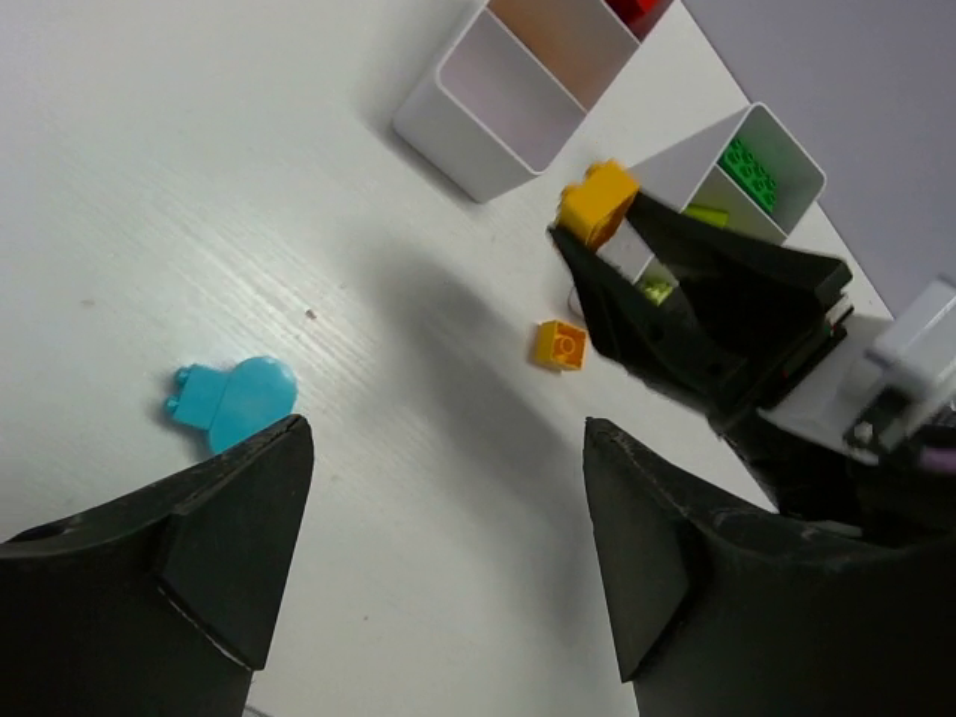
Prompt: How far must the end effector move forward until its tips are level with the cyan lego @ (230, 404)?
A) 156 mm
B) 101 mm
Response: B)

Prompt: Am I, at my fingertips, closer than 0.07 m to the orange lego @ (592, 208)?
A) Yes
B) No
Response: B)

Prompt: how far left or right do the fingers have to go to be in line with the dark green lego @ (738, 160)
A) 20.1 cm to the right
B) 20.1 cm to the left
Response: A)

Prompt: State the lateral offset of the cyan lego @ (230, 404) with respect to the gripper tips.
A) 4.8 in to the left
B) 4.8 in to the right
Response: A)

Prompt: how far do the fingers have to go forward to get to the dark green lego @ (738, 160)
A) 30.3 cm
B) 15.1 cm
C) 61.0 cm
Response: A)

